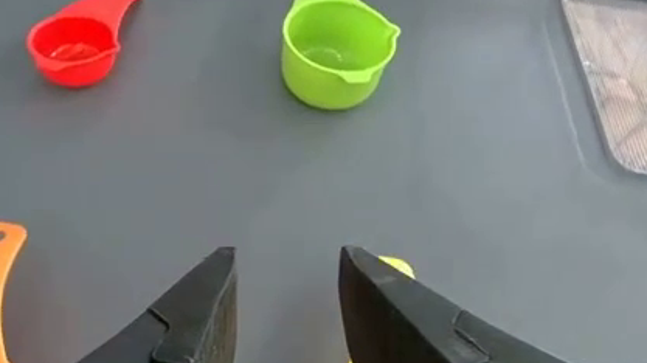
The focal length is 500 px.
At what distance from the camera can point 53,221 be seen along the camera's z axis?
29.4 cm

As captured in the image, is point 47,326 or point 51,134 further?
point 51,134

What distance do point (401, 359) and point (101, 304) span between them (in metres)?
0.241

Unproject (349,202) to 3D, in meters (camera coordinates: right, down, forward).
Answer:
(0.016, 0.014, 0.346)

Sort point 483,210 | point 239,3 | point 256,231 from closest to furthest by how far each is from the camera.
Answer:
point 256,231, point 483,210, point 239,3

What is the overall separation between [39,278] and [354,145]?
0.742 feet

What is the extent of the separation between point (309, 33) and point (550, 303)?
0.818 ft

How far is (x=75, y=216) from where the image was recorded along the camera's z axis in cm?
29.8

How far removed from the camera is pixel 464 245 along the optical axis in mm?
345

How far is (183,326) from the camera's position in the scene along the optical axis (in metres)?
0.069

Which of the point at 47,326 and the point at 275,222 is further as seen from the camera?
the point at 275,222

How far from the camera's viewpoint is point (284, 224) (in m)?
0.327

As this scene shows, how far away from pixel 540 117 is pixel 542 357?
0.390 meters

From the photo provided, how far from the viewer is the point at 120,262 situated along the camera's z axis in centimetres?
28.9

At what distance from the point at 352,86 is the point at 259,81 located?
0.246ft

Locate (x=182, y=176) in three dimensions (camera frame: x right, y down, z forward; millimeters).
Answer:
(-94, -4, 331)

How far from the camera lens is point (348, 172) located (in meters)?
0.359

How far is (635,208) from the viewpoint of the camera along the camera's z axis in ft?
1.278

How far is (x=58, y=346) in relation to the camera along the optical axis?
25.6cm

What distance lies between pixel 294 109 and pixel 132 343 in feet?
1.076

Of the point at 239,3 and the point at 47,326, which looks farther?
the point at 239,3

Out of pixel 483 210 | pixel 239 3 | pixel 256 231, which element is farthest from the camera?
pixel 239 3

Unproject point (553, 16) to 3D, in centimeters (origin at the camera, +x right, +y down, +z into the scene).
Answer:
(20.8, -15.2, 50.5)
